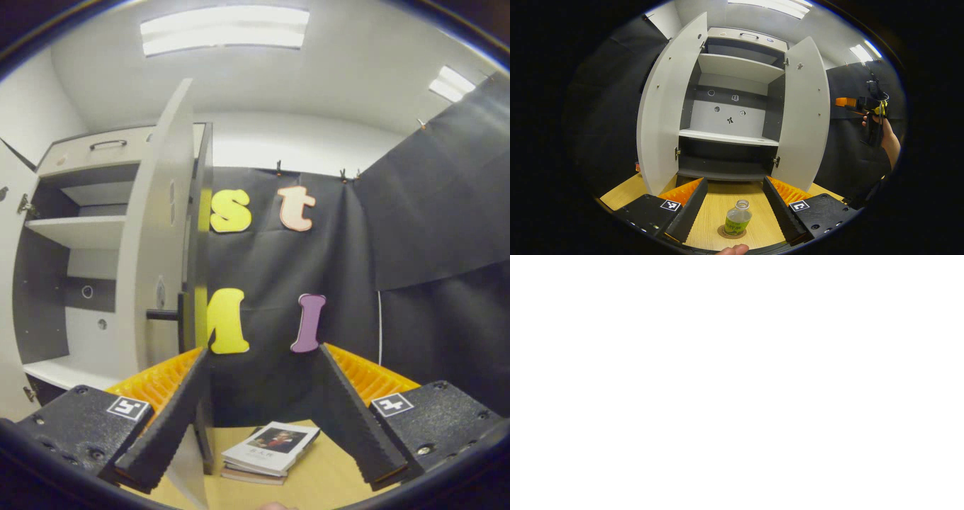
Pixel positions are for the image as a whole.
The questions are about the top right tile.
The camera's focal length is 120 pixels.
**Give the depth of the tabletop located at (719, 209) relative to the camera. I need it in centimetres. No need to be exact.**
34 cm

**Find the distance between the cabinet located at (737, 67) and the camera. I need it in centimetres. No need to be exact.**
55 cm

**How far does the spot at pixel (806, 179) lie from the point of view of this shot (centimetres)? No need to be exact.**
28 cm

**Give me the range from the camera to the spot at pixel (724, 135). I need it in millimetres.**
556 mm

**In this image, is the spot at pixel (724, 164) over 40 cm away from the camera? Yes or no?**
yes

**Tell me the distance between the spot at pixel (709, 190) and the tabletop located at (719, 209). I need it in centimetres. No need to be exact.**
14 cm

